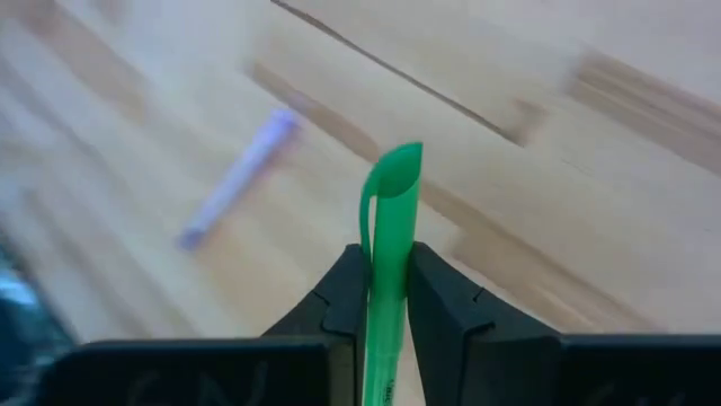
How far from the camera would you say pixel column 515, row 49 is? I need it in m.
Answer:
0.149 m.
What is the depth value of pixel column 519, row 292? I need it in m.
Answer:
0.158 m.
Give the depth of pixel column 470, row 181 relative to the camera. I need it in m.
Answer:
0.163 m.
How far away from the viewer does pixel column 18, row 306 sit? I need it in m.
Answer:
0.393 m.
